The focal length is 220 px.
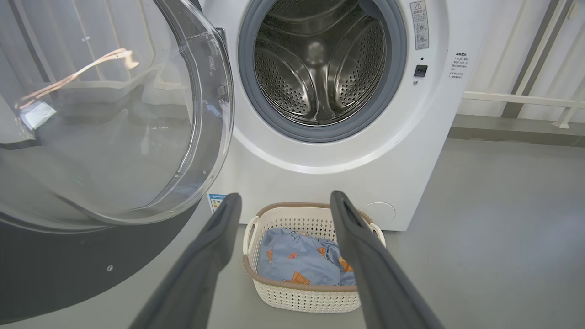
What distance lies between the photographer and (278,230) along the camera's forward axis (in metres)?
0.56

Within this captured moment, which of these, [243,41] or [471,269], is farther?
[471,269]

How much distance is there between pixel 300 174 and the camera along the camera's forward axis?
0.56 metres

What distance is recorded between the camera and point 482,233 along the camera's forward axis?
66.8cm

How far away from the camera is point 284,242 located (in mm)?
524

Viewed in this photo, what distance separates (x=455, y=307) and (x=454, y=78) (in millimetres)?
494

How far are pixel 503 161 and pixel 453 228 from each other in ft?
2.16

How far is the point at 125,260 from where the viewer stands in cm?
25.2

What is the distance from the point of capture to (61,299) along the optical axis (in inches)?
7.35

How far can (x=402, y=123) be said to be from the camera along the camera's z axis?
0.49 metres

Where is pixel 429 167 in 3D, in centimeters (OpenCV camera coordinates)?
(32.5, 2.0, 52.6)

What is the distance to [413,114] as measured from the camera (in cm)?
47.8

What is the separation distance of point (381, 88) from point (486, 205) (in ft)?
2.20

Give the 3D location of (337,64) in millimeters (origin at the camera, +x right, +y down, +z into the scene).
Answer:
(95, -196, 466)

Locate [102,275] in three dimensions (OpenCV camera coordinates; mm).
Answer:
(-195, 121, 225)

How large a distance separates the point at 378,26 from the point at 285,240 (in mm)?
488

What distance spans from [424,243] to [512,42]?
1201 millimetres

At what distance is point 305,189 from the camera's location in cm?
58.7

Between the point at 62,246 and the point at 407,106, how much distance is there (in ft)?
1.85

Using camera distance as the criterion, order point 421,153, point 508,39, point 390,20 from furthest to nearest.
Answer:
point 508,39 > point 421,153 > point 390,20

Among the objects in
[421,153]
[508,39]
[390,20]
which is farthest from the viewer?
[508,39]

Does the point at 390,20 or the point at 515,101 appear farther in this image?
the point at 515,101

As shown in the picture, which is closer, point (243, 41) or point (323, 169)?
point (243, 41)
